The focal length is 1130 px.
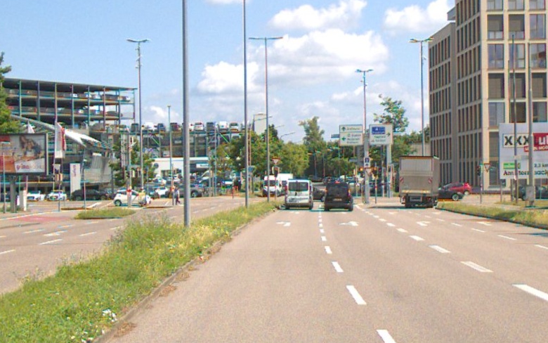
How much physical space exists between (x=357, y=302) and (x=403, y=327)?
114 inches

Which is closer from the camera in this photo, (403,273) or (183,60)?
(403,273)

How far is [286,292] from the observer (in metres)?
17.7

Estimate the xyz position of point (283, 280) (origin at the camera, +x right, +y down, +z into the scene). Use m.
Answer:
(0.17, 1.83, 19.85)

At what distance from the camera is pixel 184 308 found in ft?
49.9

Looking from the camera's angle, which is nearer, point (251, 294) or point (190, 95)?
point (251, 294)

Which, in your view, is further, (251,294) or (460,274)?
(460,274)

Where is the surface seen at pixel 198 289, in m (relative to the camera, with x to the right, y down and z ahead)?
(-1.21, 1.81, 18.21)

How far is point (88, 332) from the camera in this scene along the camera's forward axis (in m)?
10.9

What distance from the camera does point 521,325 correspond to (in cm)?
1342

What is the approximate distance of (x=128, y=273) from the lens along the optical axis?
16.1m

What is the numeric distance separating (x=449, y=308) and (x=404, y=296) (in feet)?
6.10

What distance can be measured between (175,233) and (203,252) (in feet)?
5.29

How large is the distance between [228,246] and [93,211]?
4380cm

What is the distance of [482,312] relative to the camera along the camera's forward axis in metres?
14.9

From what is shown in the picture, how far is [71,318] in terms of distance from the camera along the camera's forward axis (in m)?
11.4

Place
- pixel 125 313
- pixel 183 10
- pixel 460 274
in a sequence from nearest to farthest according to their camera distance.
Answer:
pixel 125 313, pixel 460 274, pixel 183 10

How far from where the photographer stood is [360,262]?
25126mm

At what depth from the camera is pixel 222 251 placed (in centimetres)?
2851

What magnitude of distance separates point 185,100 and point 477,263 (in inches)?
431

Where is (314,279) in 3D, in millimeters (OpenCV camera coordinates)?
(722, 1845, 20260)

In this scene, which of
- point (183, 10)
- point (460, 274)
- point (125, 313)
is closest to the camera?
point (125, 313)

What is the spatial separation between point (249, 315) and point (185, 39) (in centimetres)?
1883
